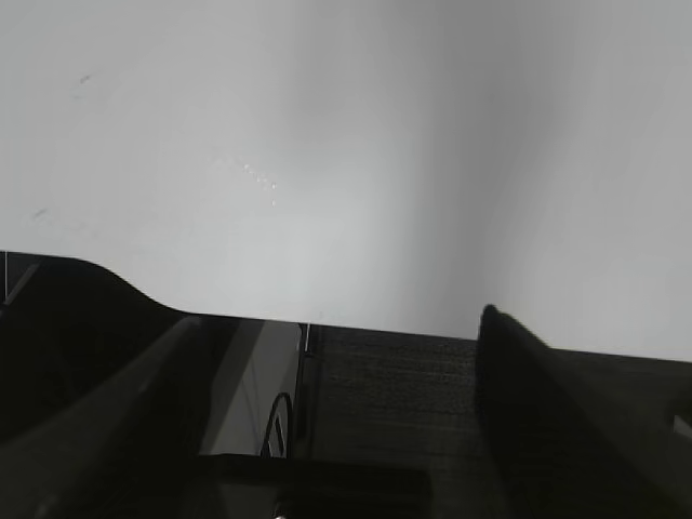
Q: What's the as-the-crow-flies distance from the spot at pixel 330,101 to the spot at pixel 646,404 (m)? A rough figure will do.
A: 1.02 meters
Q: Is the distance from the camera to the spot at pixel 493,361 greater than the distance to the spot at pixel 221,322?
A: No
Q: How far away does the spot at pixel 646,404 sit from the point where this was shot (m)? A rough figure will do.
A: 1.02 meters
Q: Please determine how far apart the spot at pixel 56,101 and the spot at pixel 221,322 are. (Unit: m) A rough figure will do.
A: 0.14 meters
